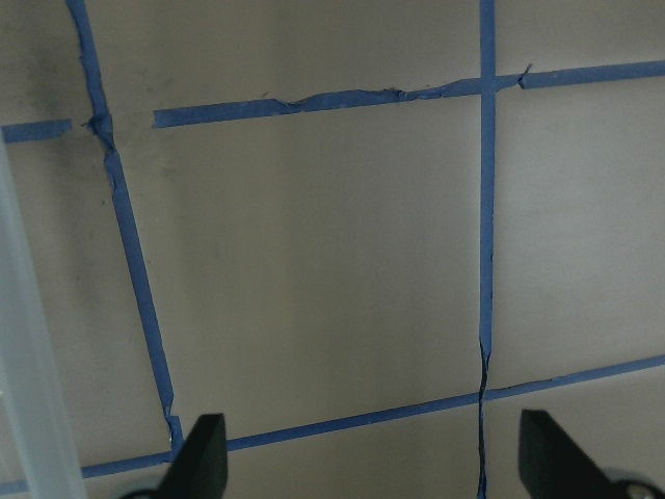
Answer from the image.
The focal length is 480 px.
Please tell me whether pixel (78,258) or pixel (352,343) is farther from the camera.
Pixel (352,343)
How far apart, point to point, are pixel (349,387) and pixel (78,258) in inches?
8.3 inches
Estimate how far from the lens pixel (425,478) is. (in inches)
16.0 inches
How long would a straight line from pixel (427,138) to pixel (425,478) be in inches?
11.2 inches
